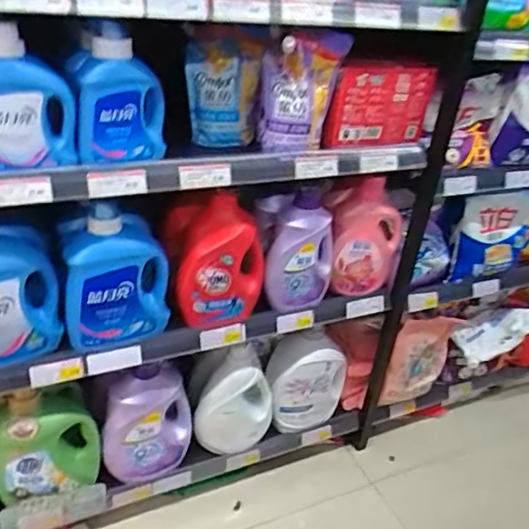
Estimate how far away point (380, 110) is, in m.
1.135
